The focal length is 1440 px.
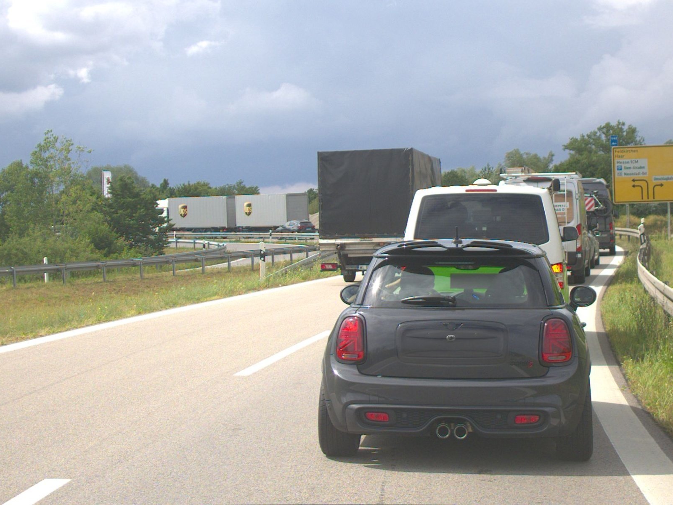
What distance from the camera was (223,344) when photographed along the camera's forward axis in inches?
725

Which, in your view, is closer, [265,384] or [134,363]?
[265,384]

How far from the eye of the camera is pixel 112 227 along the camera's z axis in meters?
79.8

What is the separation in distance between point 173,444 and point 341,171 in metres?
24.4

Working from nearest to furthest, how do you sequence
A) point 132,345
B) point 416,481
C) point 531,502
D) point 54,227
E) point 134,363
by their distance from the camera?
point 531,502, point 416,481, point 134,363, point 132,345, point 54,227

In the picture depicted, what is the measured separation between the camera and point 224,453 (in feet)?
31.6

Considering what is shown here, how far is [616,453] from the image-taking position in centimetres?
966

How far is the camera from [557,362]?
869 cm

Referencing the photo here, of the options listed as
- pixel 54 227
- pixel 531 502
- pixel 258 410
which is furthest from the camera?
pixel 54 227

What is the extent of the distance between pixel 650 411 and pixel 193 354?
6816 millimetres

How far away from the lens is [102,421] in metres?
11.3

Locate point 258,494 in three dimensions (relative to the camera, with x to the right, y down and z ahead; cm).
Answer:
(-44, 137, 824)

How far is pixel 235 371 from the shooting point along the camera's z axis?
49.2 ft

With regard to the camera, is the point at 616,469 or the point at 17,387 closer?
the point at 616,469

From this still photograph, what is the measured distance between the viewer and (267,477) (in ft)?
28.6

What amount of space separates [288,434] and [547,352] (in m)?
2.49

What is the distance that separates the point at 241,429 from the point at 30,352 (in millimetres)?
7393

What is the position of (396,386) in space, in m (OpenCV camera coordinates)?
(0.37, 0.81, 8.74)

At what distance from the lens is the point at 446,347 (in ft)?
28.8

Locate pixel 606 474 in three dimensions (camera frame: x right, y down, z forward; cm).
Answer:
(166, 135, 883)

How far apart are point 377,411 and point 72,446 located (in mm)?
2469

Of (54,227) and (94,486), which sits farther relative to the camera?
(54,227)

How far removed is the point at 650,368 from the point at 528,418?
19.3 feet
